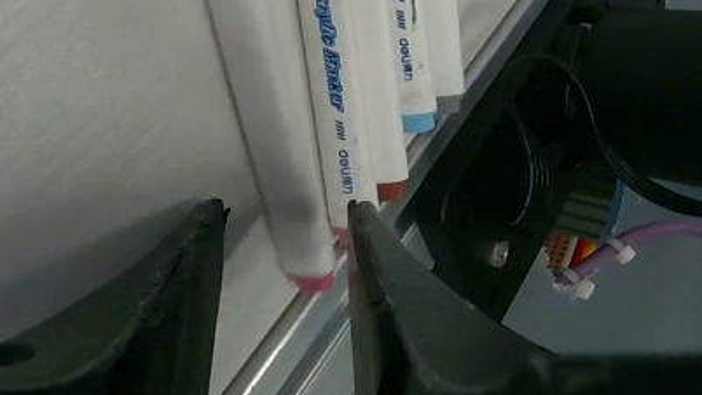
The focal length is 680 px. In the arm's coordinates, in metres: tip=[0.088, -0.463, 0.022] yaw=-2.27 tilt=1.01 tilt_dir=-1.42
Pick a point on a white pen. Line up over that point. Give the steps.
White pen: at (280, 145)
Going straight down, the gripper lands at: (243, 196)
Offset right in the image ≈ 0.007 m
Offset up in the image ≈ 0.011 m
Image right, in the arm's axes = (cos(yaw), sin(yaw)) = (cos(-2.27), sin(-2.27)) = (-0.644, -0.765)
Image up, in the arm's axes = (-sin(yaw), cos(yaw)) = (0.765, -0.644)
Move = offset right * image right + offset up * image up = 0.007 * (-0.644, -0.765) + 0.011 * (0.765, -0.644) = (0.004, -0.012) m
Target = tip + move = (0.088, -0.463) + (0.004, -0.012) = (0.092, -0.475) m
Distance to move = sqrt(0.004^2 + (-0.012)^2) = 0.013 m
Lined up to begin with (within 0.02 m)? 0.013 < 0.02, so yes
